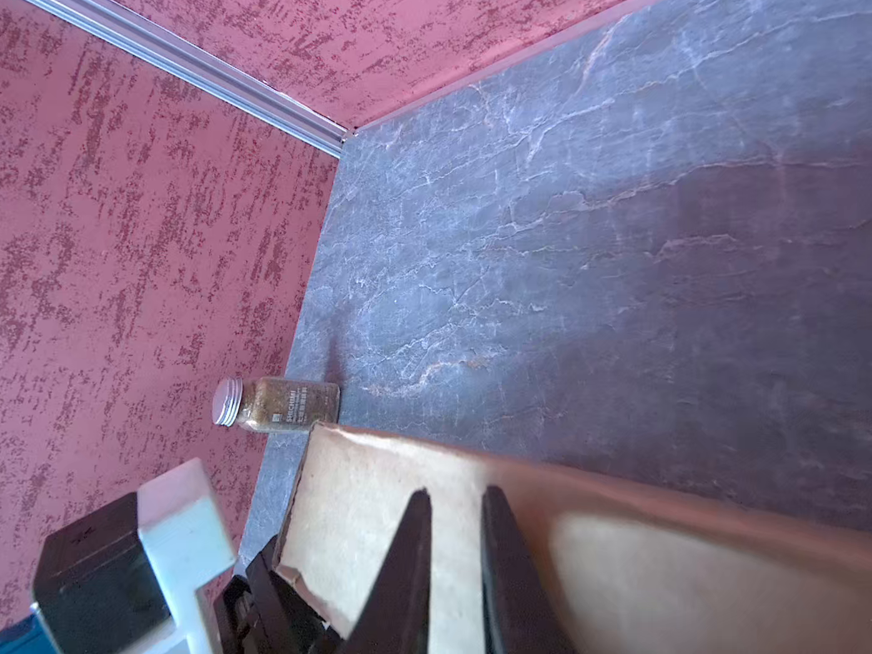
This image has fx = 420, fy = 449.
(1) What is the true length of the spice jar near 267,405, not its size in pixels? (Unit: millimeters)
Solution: 120 mm
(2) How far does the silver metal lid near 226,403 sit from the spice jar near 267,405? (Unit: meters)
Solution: 0.037 m
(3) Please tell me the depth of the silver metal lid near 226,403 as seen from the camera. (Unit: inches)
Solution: 15.4 in
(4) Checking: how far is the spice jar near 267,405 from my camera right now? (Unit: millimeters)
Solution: 411 mm
